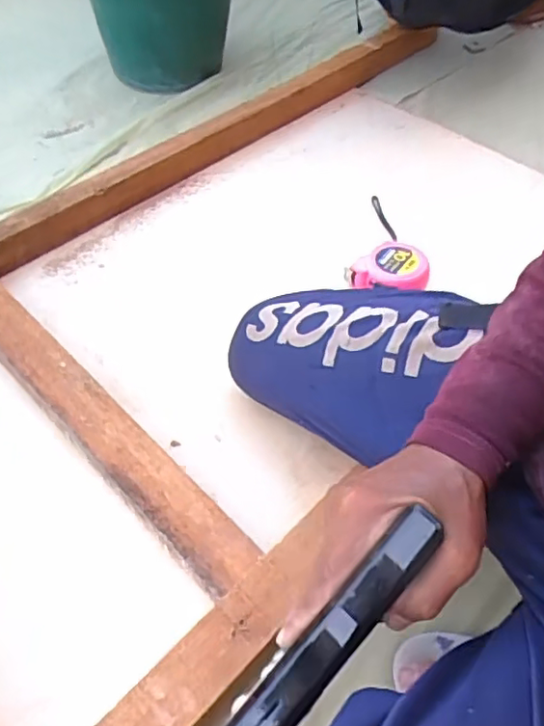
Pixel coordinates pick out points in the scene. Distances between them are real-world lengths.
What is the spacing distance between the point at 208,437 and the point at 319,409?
0.160 metres

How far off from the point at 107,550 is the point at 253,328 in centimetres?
26.6

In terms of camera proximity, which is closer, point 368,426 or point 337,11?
point 368,426

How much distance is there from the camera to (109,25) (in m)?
0.991

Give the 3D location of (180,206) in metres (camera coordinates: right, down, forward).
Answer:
(-0.139, -0.239, 0.909)

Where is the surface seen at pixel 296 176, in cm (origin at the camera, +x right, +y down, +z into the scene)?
(4.0, -30.1, 96.3)

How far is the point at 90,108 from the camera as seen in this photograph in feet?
3.496

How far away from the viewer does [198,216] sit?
92.1cm

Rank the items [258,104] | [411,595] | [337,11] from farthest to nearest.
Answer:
[337,11], [258,104], [411,595]

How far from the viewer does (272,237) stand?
3.114 ft

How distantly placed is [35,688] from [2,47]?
1426 mm

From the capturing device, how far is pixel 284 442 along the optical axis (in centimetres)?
65.6

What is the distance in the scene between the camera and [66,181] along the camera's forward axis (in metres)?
0.958

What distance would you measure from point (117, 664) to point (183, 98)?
2.927ft

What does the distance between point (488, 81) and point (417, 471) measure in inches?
41.18

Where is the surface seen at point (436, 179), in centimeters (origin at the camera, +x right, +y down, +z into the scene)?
(27.0, -30.1, 97.8)

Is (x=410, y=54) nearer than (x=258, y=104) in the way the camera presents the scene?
No

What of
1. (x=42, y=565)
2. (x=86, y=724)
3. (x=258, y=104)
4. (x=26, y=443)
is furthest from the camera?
(x=258, y=104)

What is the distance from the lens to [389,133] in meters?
1.036

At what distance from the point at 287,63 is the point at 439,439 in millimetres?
1010

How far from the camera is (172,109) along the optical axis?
3.354 ft

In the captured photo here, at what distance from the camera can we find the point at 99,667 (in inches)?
21.06

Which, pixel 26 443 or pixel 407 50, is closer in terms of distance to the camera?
pixel 26 443
